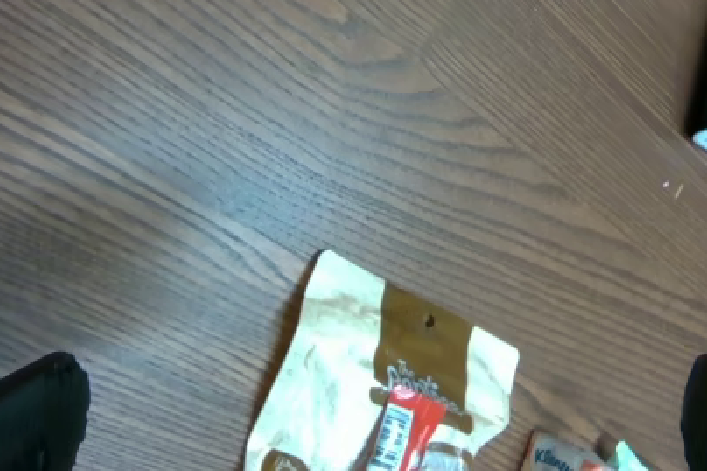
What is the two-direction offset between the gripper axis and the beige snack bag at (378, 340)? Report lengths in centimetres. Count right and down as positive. [0.1, 12.4]
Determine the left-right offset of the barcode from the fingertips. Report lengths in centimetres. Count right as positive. 0.4
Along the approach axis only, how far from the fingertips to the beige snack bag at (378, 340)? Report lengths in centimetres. 15.1
